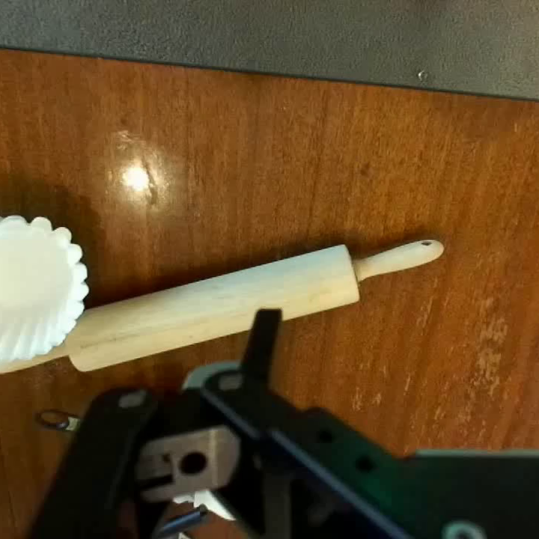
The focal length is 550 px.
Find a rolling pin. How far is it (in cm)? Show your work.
Position in the image: (178, 317)
Edges: (205, 280), (219, 336)
Span in pixels = sqrt((219 - 205)^2 + (336 - 280)^2) = 58 px
Real span ≈ 5.6 cm
Distance from the camera = focal length * real span / span in pixels = 550 * 5.6 / 58 = 53.1 cm
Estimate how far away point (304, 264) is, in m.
0.519
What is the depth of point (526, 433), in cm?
70.8
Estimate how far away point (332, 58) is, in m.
1.222
